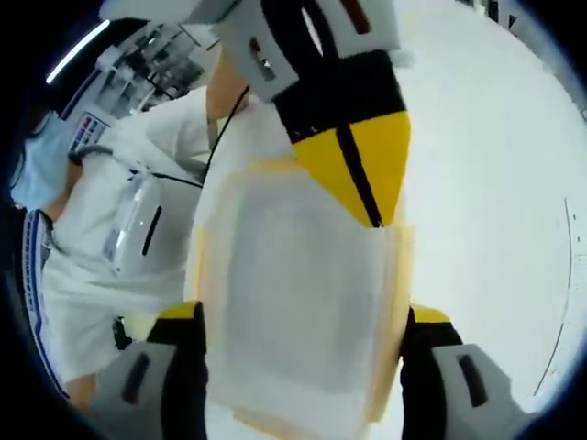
[request] The spot at [344, 379] — depth?
[reply] roughly 129 millimetres
[request] what's the real distance the spot at [318, 246] to the spot at [271, 348]
[reply] roughly 114 millimetres
[request] Q: distance between the spot at [344, 379] and the spot at [400, 319]?
[reply] roughly 105 millimetres
[request] Tell me the depth offset from the spot at [198, 318] to the spot at [441, 306].
[reply] roughly 41 millimetres
[request] Report the depth value at the spot at [318, 246].
[reply] roughly 172 millimetres
[request] Compute the depth of the spot at [400, 319] in camera coordinates.
[reply] roughly 80 millimetres
[request] camera to the spot at [271, 348] distance pls
[reply] roughly 160 millimetres
[request] What's the range from the camera to the spot at [227, 344]?
[reply] roughly 176 millimetres
